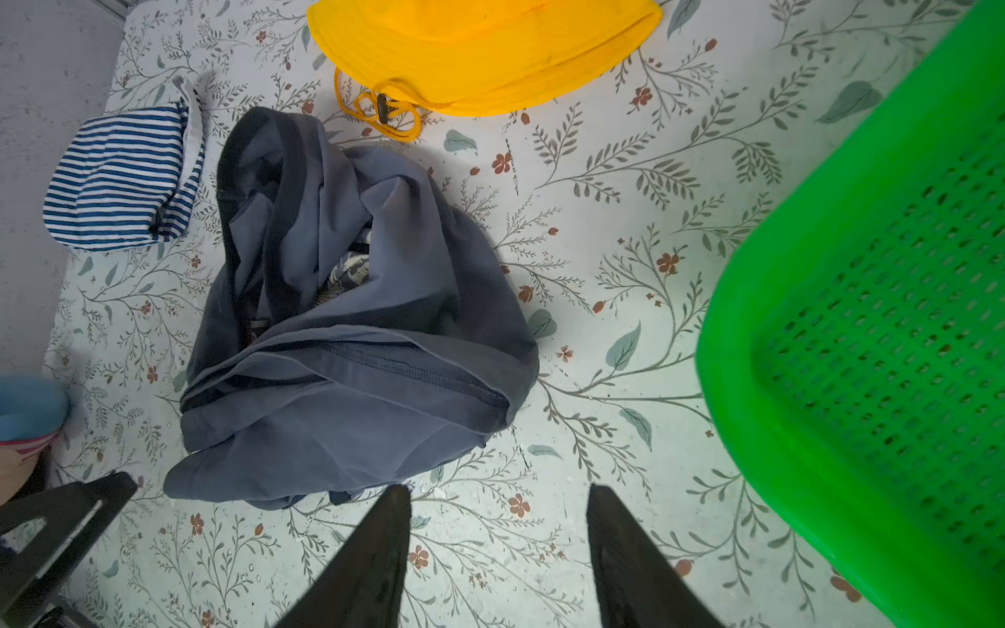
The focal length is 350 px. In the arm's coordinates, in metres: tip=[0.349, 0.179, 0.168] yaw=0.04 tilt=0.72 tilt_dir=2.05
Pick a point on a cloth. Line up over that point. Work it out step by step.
Cloth: at (368, 384)
Spot straight below the gripper: (575, 425)
Error right in the image ≈ -0.118 m
Error up in the image ≈ 0.027 m
Image right, in the arm's axes = (cos(yaw), sin(yaw)) = (cos(0.04), sin(0.04)) = (0.999, 0.040)
Image up, in the arm's axes = (-sin(yaw), cos(yaw)) = (-0.040, 0.999)
Move = error right × image right + error up × image up = -0.118 × (0.999, 0.040) + 0.027 × (-0.040, 0.999) = (-0.119, 0.022) m
New position = tip + move = (0.349, 0.179) + (-0.119, 0.022) = (0.230, 0.201) m
Length of the move = √((-0.119)² + 0.022²) = 0.121 m
Lined up before the move (within 0.02 m)? 0.121 ≥ 0.02, so no
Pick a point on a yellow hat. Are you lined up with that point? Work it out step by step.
Yellow hat: at (462, 57)
Spot straight below the gripper: (575, 425)
Error right in the image ≈ -0.075 m
Error up in the image ≈ 0.269 m
Image right, in the arm's axes = (cos(yaw), sin(yaw)) = (cos(0.04), sin(0.04)) = (0.999, 0.040)
Image up, in the arm's axes = (-sin(yaw), cos(yaw)) = (-0.040, 0.999)
Move = error right × image right + error up × image up = -0.075 × (0.999, 0.040) + 0.269 × (-0.040, 0.999) = (-0.086, 0.266) m
New position = tip + move = (0.349, 0.179) + (-0.086, 0.266) = (0.263, 0.445) m
Length of the move = √((-0.086)² + 0.266²) = 0.280 m
Lined up (within 0.02 m)? 0.280 ≥ 0.02, so no
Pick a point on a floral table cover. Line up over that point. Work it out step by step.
Floral table cover: at (615, 186)
Spot straight below the gripper: (575, 425)
Error right in the image ≈ 0.035 m
Error up in the image ≈ 0.154 m
Image right, in the arm's axes = (cos(yaw), sin(yaw)) = (cos(0.04), sin(0.04)) = (0.999, 0.040)
Image up, in the arm's axes = (-sin(yaw), cos(yaw)) = (-0.040, 0.999)
Move = error right × image right + error up × image up = 0.035 × (0.999, 0.040) + 0.154 × (-0.040, 0.999) = (0.029, 0.155) m
New position = tip + move = (0.349, 0.179) + (0.029, 0.155) = (0.378, 0.334) m
Length of the move = √(0.029² + 0.155²) = 0.158 m
Lined up before the move (within 0.02 m)? 0.158 ≥ 0.02, so no
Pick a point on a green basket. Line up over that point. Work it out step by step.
Green basket: at (853, 341)
Spot straight below the gripper: (575, 425)
Error right in the image ≈ 0.153 m
Error up in the image ≈ 0.048 m
Image right, in the arm's axes = (cos(yaw), sin(yaw)) = (cos(0.04), sin(0.04)) = (0.999, 0.040)
Image up, in the arm's axes = (-sin(yaw), cos(yaw)) = (-0.040, 0.999)
Move = error right × image right + error up × image up = 0.153 × (0.999, 0.040) + 0.048 × (-0.040, 0.999) = (0.151, 0.054) m
New position = tip + move = (0.349, 0.179) + (0.151, 0.054) = (0.500, 0.233) m
Length of the move = √(0.151² + 0.054²) = 0.160 m
Lined up before the move (within 0.02 m)? 0.160 ≥ 0.02, so no
